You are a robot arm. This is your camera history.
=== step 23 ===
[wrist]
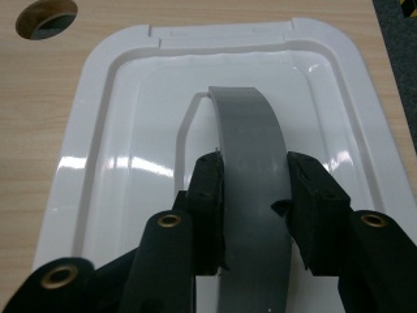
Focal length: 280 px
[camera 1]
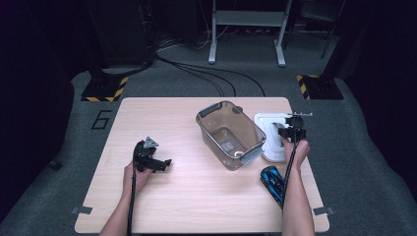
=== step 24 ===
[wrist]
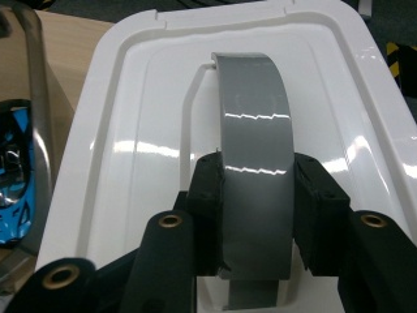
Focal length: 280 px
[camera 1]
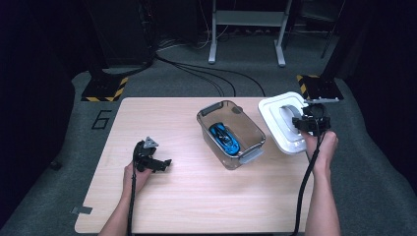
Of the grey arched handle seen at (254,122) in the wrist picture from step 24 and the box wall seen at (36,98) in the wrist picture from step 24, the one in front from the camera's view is the grey arched handle.
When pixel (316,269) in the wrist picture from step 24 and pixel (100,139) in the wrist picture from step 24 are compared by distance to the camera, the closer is pixel (316,269) in the wrist picture from step 24.
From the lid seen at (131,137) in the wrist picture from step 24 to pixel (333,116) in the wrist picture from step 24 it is 4.2 inches.
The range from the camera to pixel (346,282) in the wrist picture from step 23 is 2.7 inches.
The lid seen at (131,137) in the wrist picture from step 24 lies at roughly 6.0 inches from the camera.
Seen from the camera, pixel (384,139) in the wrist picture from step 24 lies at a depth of 4.8 inches.
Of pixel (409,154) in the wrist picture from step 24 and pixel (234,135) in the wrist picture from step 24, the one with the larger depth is pixel (409,154) in the wrist picture from step 24.
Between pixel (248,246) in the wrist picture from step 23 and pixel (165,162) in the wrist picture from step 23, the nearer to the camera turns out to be pixel (248,246) in the wrist picture from step 23.
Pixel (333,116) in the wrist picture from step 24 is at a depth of 5.6 inches.
